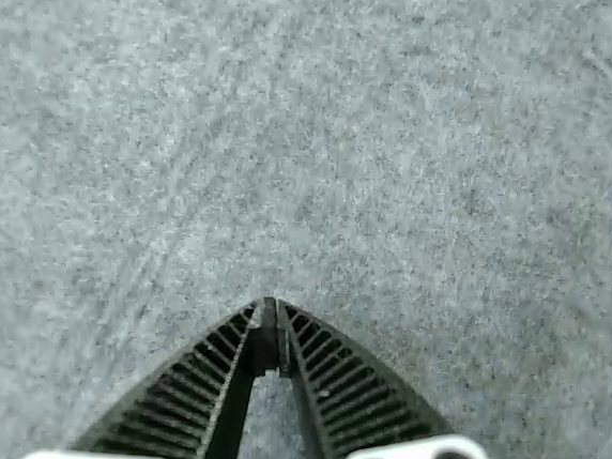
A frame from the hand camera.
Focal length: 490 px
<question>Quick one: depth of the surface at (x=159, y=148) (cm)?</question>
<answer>15.7 cm.</answer>
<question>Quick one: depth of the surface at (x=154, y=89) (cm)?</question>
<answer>16.2 cm.</answer>
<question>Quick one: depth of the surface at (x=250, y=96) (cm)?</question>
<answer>16.2 cm.</answer>
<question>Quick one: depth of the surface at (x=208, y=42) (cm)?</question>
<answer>16.7 cm.</answer>
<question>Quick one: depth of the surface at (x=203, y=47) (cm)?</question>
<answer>16.6 cm.</answer>
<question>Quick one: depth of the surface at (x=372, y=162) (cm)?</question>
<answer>15.9 cm.</answer>
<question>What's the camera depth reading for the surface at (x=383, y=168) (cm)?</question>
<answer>15.8 cm.</answer>
